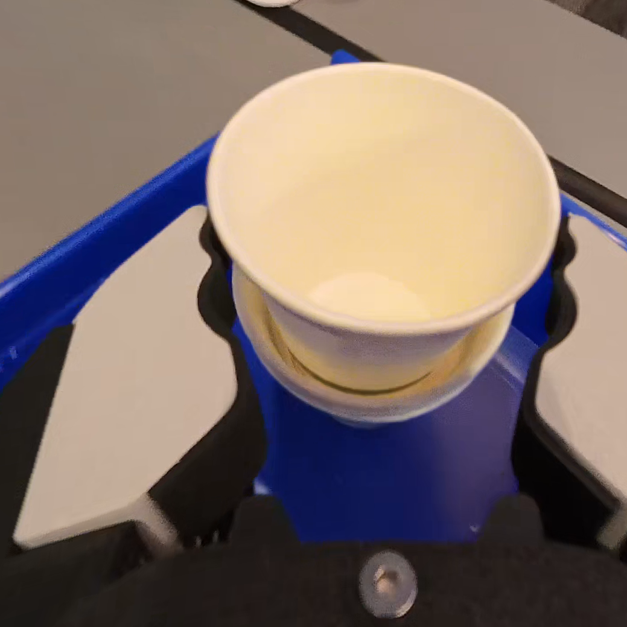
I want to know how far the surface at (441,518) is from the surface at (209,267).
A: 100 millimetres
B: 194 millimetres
B: 194 millimetres
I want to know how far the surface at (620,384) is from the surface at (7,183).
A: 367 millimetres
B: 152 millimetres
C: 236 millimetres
A: 367 millimetres
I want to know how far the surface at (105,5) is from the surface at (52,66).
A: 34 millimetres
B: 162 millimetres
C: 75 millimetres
C: 75 millimetres
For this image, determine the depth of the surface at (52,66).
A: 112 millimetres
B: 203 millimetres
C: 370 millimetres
C: 370 millimetres
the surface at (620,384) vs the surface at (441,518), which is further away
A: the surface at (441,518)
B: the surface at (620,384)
A: the surface at (441,518)
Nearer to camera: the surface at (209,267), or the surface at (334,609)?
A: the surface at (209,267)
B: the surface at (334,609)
B: the surface at (334,609)
